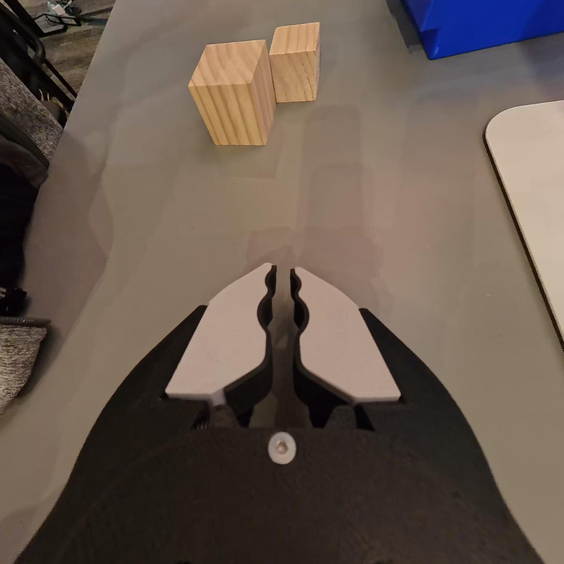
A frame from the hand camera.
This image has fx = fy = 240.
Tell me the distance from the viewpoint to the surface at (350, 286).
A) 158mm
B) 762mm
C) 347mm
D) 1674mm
A)

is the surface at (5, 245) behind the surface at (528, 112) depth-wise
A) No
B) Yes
B)

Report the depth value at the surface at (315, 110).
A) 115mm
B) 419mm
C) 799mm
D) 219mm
D)

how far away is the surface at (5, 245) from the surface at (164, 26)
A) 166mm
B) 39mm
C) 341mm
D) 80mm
C)

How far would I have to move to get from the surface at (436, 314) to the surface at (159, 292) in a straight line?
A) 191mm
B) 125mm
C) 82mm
A)

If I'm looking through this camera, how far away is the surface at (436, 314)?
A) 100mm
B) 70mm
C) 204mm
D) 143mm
D)

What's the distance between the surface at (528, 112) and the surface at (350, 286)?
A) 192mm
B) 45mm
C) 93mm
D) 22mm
A)

